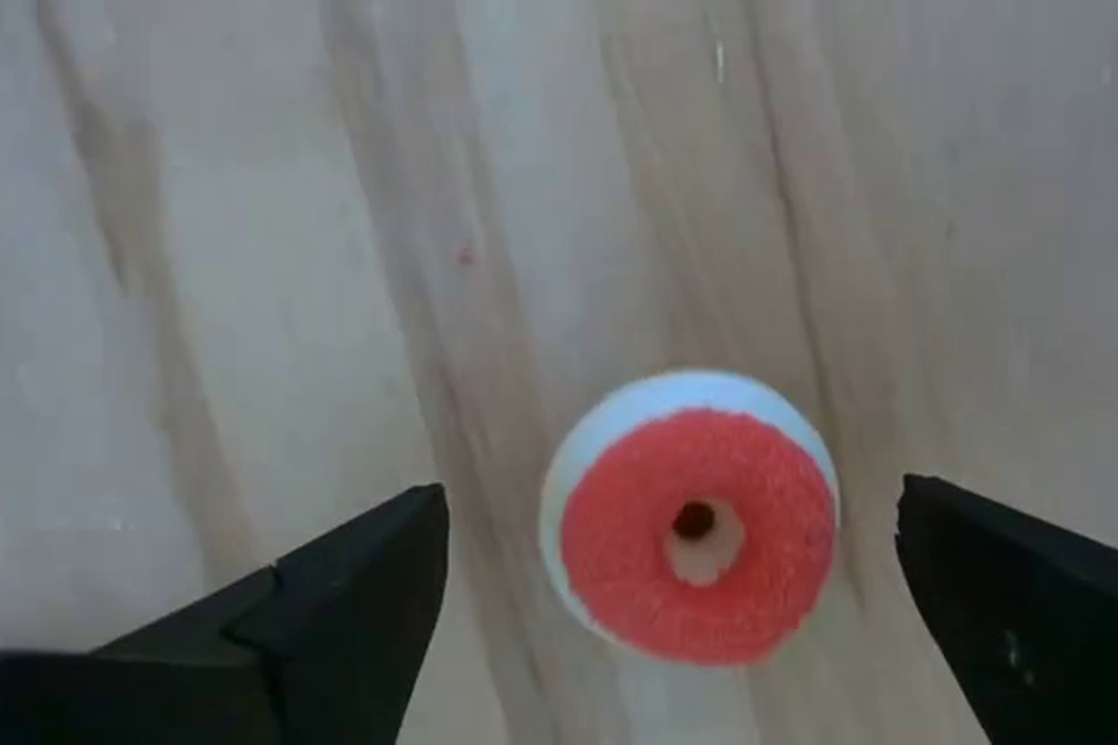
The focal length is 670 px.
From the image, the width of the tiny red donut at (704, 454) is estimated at 0.043 m.
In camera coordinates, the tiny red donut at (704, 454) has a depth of 0.106 m.
